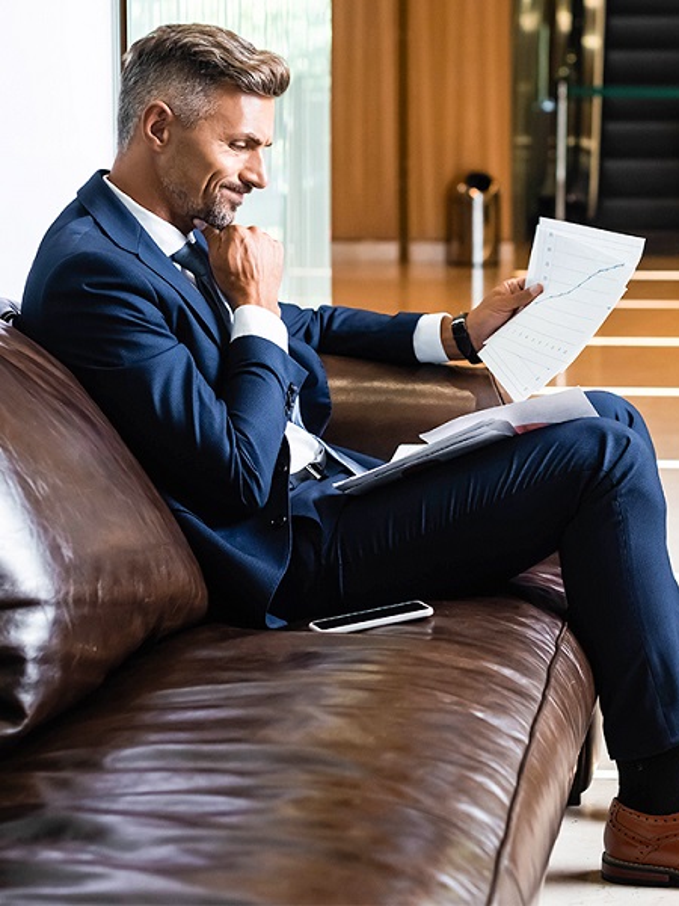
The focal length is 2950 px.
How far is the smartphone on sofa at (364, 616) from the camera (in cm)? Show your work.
Endpoints: (311, 631), (432, 607)
Actual span ≈ 17.8 cm
Span in pixels = √((432 - 311)² + (631 - 607)²) = 123 px
Distance = focal length × actual span / span in pixels = 2950 × 17.8 / 123 = 426.9 cm
